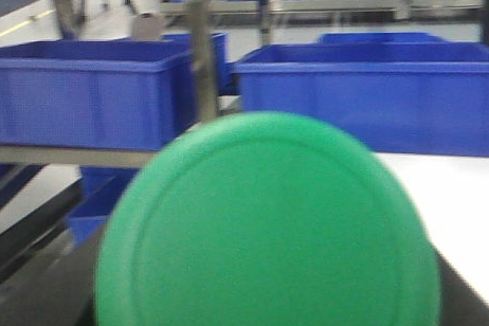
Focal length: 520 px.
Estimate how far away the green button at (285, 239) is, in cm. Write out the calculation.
True size ≈ 4.3 cm
Edge pixels: (102, 239), (429, 239)
Size in the image = 429 − 102 = 327 px
Depth = focal length × true size ÷ size in the image = 520 × 4.3 ÷ 327 = 6.8 cm
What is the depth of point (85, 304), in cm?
7.2
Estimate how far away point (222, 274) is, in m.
0.066
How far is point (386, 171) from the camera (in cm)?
7.3
